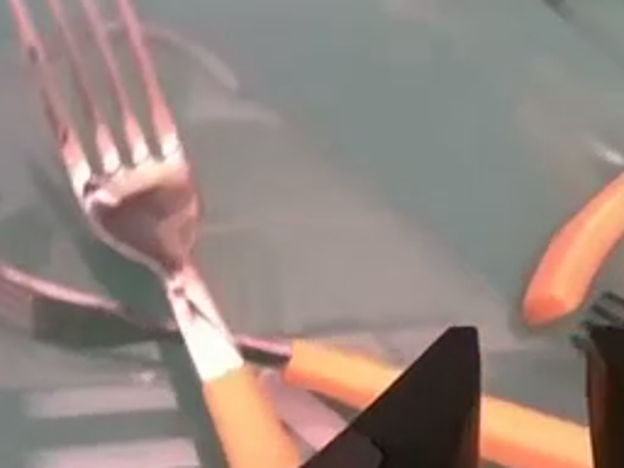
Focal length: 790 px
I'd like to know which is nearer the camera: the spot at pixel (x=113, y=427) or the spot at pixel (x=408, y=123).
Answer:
The spot at pixel (x=113, y=427)
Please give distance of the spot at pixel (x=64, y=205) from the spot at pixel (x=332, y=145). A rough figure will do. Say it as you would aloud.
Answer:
Seven centimetres
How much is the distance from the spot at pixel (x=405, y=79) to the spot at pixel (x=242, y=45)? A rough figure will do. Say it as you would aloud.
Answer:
Five centimetres
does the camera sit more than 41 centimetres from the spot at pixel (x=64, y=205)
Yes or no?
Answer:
No
